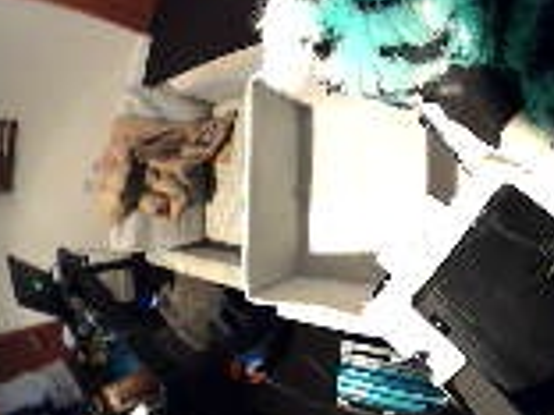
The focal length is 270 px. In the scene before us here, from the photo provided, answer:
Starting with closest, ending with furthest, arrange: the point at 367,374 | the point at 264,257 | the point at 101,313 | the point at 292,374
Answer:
the point at 264,257, the point at 367,374, the point at 101,313, the point at 292,374

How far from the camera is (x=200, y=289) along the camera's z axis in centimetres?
117.8

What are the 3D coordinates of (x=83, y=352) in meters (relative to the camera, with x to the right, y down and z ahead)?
(-0.830, 0.581, 0.882)

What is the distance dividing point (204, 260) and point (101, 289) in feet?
1.66

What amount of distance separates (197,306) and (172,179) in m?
0.60

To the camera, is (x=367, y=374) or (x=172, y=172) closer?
(x=367, y=374)

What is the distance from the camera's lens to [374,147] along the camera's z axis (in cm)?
42.1

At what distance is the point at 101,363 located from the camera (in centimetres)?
88.4

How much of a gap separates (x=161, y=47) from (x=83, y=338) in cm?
233.0

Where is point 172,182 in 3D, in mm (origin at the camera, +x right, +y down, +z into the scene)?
(-369, -91, 919)

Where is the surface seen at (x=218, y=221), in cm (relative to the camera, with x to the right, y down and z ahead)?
(-23.9, 5.5, 108.1)

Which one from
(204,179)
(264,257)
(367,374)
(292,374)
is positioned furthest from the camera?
(292,374)

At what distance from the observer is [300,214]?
48.9 centimetres

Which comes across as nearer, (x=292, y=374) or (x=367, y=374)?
(x=367, y=374)

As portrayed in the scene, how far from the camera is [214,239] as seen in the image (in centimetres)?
109.9

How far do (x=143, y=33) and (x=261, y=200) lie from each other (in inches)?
110.30

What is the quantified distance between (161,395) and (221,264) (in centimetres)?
45.4

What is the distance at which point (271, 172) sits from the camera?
16.38 inches

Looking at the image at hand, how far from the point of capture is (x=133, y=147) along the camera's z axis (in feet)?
2.69

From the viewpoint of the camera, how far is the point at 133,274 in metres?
2.25

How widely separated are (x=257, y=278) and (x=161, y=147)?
0.73 metres

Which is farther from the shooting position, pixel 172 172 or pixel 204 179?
pixel 204 179

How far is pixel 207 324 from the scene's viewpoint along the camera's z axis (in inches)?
45.07
